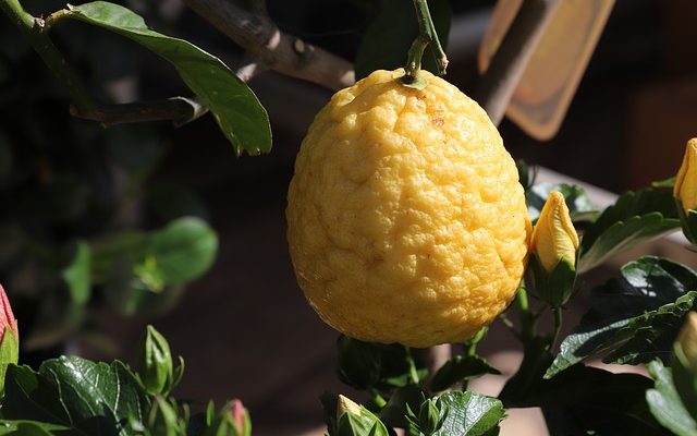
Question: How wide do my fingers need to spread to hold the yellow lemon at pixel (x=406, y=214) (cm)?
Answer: 8 cm

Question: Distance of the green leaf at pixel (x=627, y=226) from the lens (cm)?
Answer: 60 cm

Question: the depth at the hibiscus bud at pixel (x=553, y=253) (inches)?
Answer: 22 in

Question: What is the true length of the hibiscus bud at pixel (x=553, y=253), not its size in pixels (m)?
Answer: 0.04 m

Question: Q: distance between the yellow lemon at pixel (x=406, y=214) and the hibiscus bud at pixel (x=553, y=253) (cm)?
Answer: 7 cm

